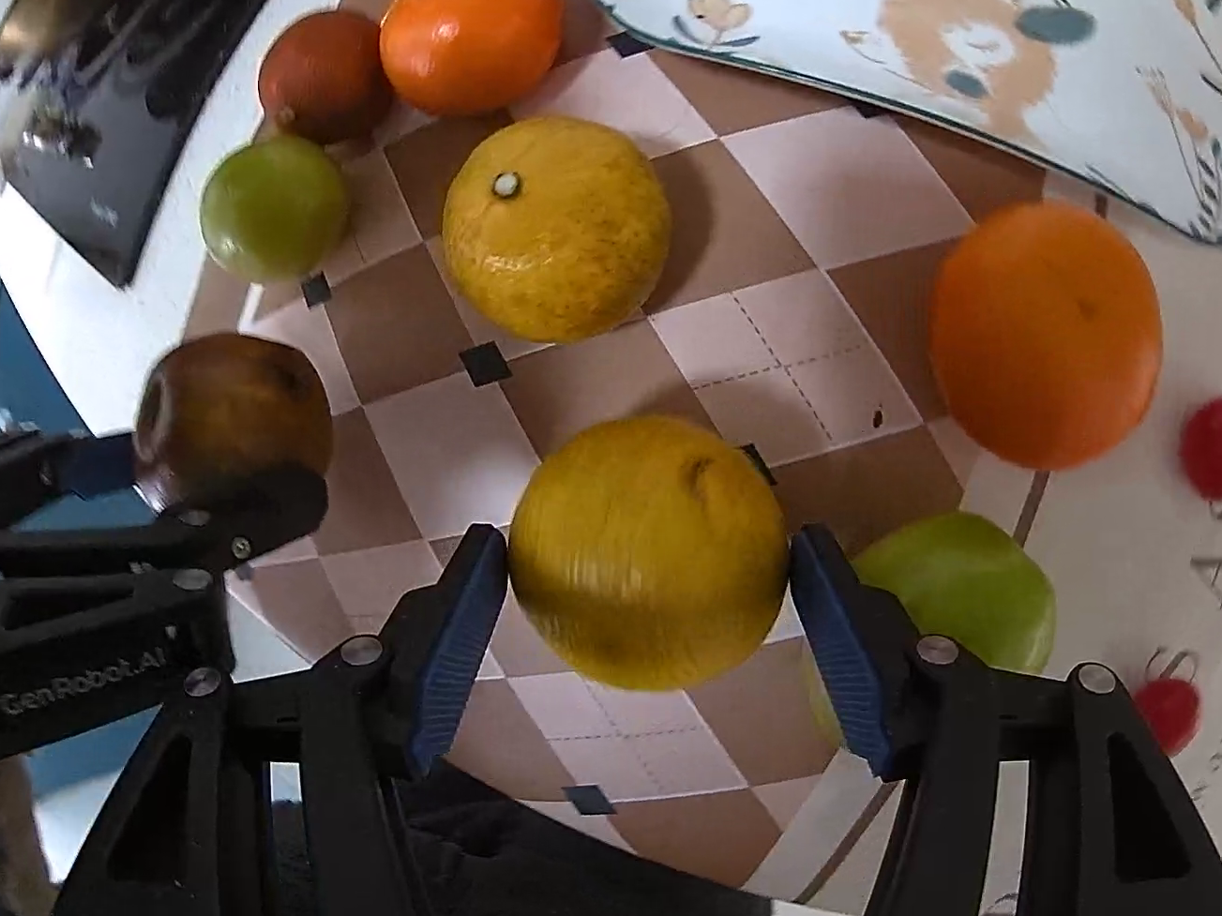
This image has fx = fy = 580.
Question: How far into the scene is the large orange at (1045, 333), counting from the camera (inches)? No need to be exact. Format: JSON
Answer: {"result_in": 4}

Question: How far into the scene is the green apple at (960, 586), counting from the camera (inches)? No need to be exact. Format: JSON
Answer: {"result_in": 4}

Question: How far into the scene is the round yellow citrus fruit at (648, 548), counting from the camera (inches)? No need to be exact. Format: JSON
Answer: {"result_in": 4}

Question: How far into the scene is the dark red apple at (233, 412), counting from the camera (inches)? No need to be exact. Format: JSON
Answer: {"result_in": 5}

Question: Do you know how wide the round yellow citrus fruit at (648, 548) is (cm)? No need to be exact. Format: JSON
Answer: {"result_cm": 6}

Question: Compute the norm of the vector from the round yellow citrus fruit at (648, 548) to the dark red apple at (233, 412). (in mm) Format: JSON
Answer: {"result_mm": 114}

